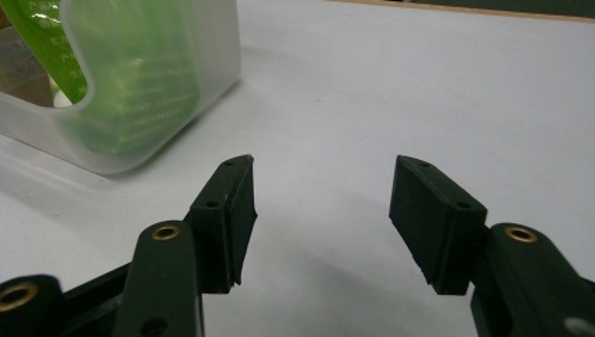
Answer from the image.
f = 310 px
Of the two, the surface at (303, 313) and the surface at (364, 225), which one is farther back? the surface at (364, 225)
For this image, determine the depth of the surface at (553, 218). 5.5 inches
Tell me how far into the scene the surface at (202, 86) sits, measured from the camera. 7.5 inches
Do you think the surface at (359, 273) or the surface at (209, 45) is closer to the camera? the surface at (359, 273)
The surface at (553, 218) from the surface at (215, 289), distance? 6.0 inches
